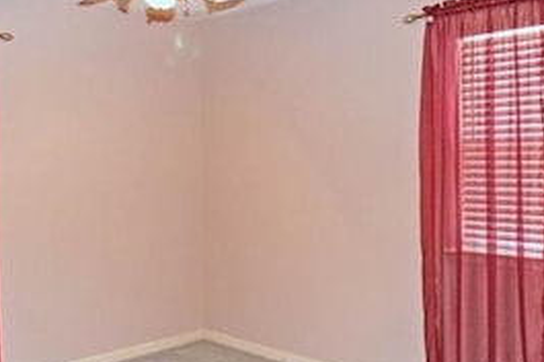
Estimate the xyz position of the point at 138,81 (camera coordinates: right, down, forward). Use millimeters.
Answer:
(-901, -661, 4700)

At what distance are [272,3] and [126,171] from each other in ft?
4.65

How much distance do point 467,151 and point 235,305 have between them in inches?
80.0

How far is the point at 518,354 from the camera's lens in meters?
3.42

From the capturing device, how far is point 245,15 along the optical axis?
4.77 metres

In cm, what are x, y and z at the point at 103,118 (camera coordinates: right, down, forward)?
(-108, -40, 446)

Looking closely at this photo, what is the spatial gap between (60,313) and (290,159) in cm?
174

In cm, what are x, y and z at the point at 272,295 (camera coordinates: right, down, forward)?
(-1, 76, 466)

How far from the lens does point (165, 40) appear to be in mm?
4883

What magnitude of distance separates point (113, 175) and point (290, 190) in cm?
114

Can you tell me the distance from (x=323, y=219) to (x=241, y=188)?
735 mm

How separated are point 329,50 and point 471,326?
1.76m

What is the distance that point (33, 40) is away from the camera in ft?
13.3

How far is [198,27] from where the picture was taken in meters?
5.05

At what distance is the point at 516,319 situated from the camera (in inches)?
136

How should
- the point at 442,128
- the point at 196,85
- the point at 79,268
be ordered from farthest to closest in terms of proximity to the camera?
1. the point at 196,85
2. the point at 79,268
3. the point at 442,128

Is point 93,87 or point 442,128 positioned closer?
point 442,128

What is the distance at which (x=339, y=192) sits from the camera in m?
4.28

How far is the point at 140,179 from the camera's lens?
185 inches

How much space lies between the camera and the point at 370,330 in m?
4.14

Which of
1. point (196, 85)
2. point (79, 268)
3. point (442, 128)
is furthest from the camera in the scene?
point (196, 85)

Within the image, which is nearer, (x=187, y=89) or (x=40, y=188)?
(x=40, y=188)
